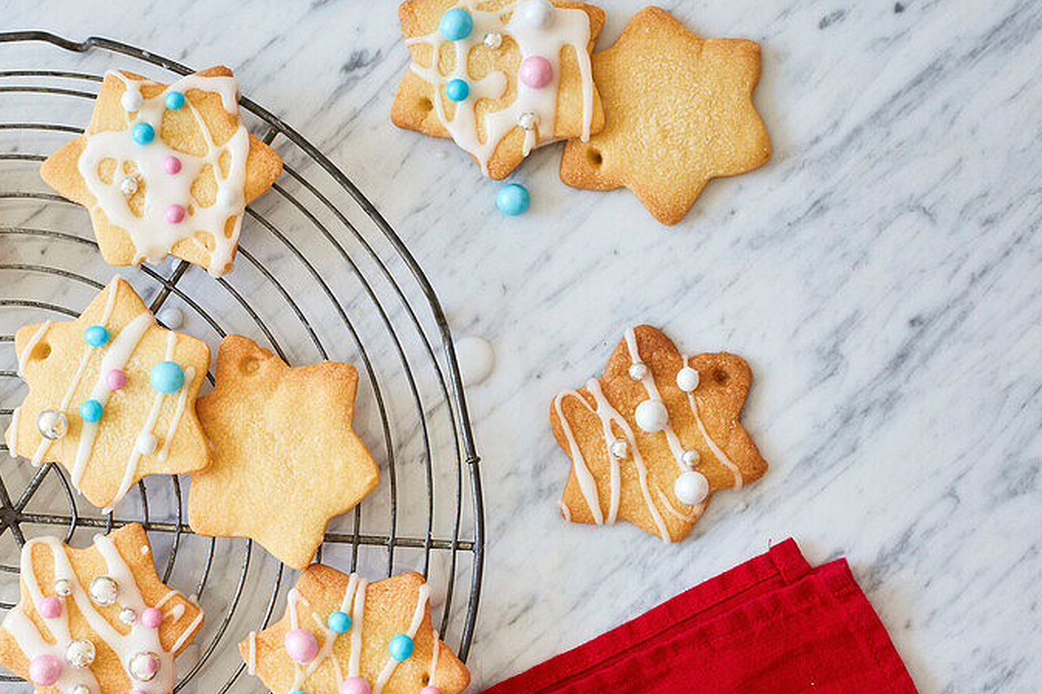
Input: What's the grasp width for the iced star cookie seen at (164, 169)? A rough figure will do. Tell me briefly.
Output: Best guess: 79 millimetres.
